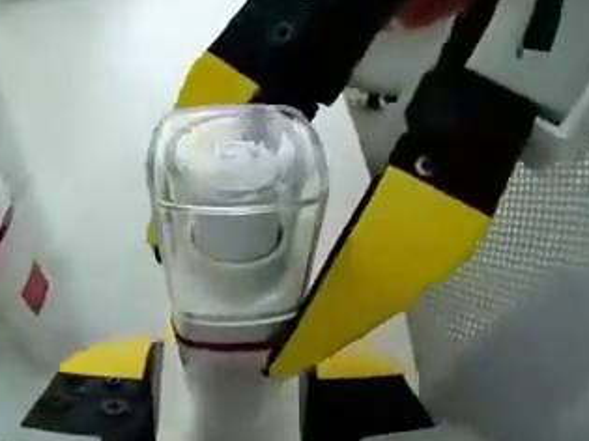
measured depth of the spot at pixel 79,301 ... 167 mm
camera-nearest of the spot at pixel 189,316 and the white table at pixel 98,70 ... the spot at pixel 189,316
camera range to the spot at pixel 290,423 ... 144 mm
the spot at pixel 316,335 range from camera ... 72 mm
